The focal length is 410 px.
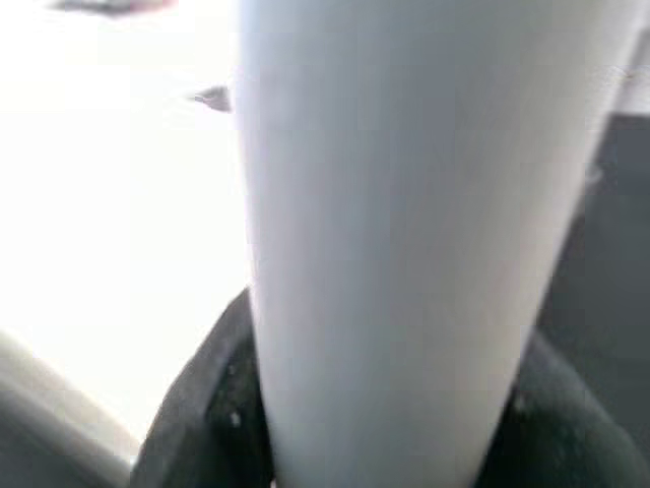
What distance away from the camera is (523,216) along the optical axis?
0.047 metres

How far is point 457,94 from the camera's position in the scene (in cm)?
4.0

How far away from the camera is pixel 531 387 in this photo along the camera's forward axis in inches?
2.25

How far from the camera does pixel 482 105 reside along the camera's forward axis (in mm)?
41

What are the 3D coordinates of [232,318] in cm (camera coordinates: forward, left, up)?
(7.1, 1.5, -1.3)

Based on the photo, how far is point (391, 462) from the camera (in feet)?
0.180

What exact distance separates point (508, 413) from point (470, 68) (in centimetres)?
4.7

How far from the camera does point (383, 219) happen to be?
46 mm

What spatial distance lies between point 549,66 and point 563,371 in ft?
0.140

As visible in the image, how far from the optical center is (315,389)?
5.3 cm

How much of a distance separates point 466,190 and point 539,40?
15 millimetres

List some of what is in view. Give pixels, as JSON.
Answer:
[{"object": "leg", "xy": [406, 203]}]

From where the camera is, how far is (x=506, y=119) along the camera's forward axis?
4.2 cm

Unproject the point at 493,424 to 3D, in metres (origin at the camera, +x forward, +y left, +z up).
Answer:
(0.058, -0.024, -0.026)

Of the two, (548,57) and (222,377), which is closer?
(548,57)

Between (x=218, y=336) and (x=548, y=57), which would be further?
(x=218, y=336)
